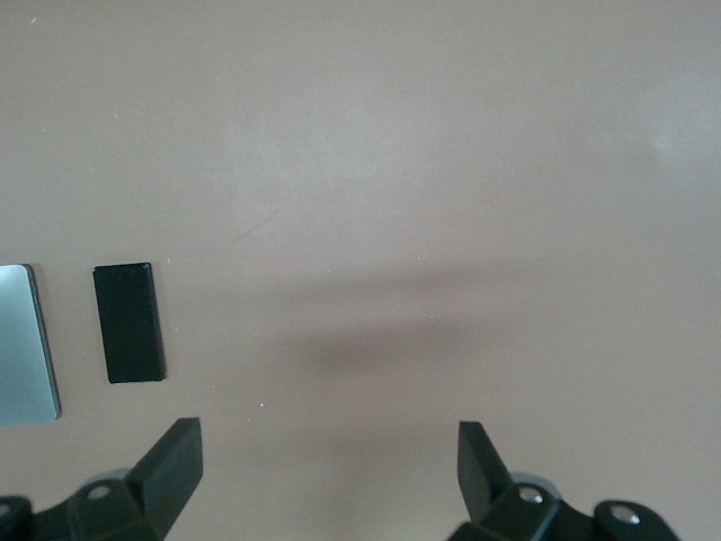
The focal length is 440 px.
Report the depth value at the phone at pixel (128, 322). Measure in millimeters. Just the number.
568
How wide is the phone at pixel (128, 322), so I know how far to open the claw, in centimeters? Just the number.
8
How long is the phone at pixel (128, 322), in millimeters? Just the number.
156
